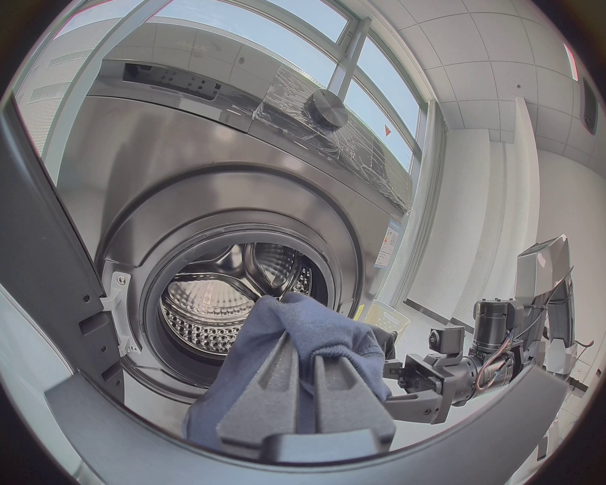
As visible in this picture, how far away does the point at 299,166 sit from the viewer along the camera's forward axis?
19.2cm

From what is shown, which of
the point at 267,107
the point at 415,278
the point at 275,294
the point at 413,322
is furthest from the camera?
the point at 415,278

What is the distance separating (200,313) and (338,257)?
454 mm

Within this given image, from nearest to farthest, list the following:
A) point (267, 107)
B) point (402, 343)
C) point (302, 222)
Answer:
point (267, 107) → point (302, 222) → point (402, 343)

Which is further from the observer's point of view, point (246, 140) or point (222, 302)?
point (222, 302)

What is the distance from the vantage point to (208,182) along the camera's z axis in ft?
0.50

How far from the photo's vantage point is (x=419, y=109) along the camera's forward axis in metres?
1.49

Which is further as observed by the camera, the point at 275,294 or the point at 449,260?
the point at 449,260

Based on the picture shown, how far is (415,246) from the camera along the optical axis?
5.295 feet

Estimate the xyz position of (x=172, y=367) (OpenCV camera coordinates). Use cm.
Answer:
(-20.2, 19.6, 17.1)

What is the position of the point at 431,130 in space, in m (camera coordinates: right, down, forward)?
(1.533, -1.328, 1.384)

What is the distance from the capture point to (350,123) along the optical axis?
212mm

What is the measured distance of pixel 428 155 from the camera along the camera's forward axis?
1.44 metres

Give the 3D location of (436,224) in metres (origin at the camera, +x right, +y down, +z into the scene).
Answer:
(1.799, -0.242, 1.826)

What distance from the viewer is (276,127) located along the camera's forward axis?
16.1 cm

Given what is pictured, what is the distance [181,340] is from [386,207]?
0.47 meters

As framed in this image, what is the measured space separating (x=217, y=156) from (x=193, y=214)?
6.6 centimetres

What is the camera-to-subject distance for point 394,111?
46.65 inches

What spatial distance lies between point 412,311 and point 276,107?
245.8cm

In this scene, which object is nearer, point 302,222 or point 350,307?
point 302,222

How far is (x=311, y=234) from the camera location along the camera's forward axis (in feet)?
0.79

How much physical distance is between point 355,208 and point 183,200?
23.9cm
